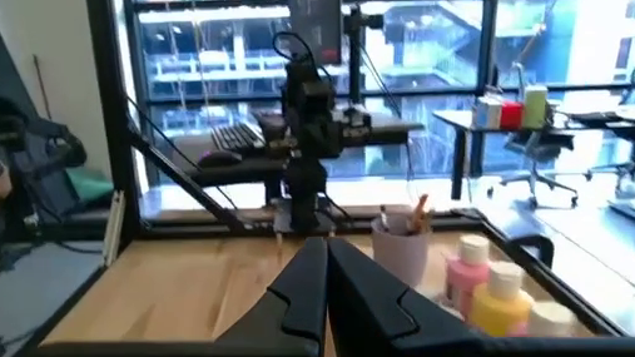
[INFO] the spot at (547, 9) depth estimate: 3.61m.
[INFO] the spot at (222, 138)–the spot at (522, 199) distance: 2.93m.
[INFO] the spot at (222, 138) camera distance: 1.38m.
